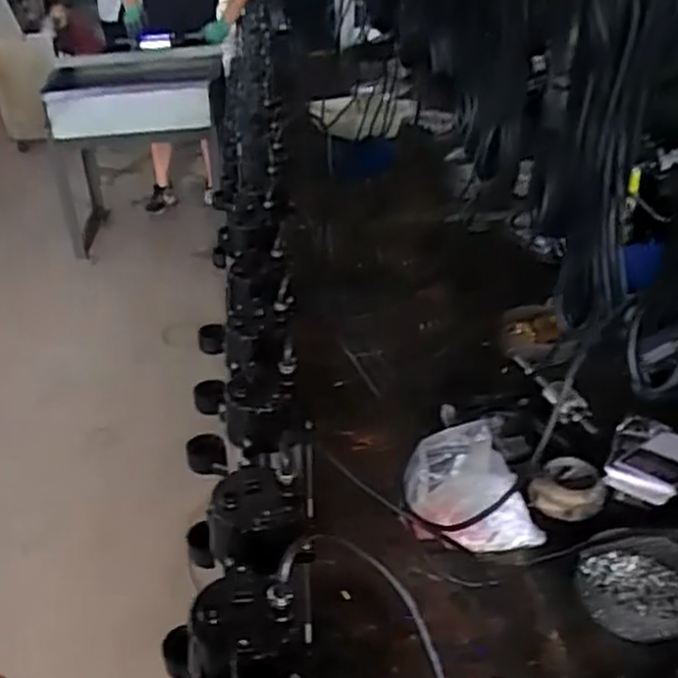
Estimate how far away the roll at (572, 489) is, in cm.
97.6
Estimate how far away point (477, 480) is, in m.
0.862
